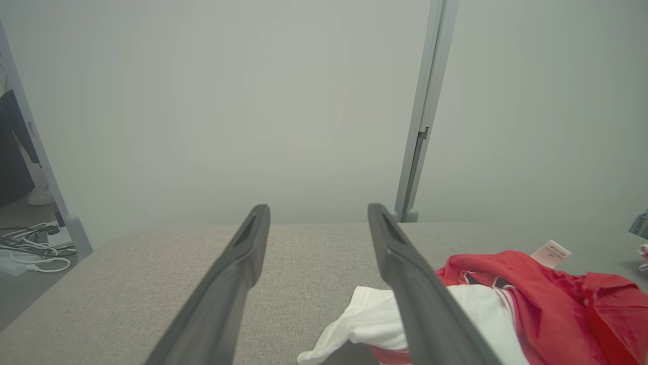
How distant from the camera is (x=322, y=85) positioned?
62.0cm

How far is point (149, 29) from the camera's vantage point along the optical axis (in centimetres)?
53.5

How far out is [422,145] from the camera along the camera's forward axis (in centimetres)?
71.9

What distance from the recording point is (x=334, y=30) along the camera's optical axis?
571mm

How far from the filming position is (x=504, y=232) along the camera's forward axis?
18.09 inches

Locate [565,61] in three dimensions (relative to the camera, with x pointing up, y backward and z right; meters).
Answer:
(0.362, -0.638, 0.660)

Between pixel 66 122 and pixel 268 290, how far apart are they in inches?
28.31

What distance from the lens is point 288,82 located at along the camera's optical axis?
24.02 inches

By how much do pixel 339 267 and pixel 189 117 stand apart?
546mm

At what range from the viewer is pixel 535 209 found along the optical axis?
2.753 feet

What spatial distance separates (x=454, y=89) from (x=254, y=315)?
709 mm

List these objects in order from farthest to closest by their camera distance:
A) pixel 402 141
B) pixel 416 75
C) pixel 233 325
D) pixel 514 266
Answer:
pixel 402 141, pixel 416 75, pixel 514 266, pixel 233 325

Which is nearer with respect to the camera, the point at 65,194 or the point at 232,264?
the point at 232,264

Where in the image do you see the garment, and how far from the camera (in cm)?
(532, 299), 20.8 cm

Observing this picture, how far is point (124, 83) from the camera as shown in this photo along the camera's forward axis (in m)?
0.576

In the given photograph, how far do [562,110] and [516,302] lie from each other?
0.798 metres

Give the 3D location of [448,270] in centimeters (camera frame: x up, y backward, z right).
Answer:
(-9.7, -31.0, 15.8)

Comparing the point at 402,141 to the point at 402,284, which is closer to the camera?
the point at 402,284
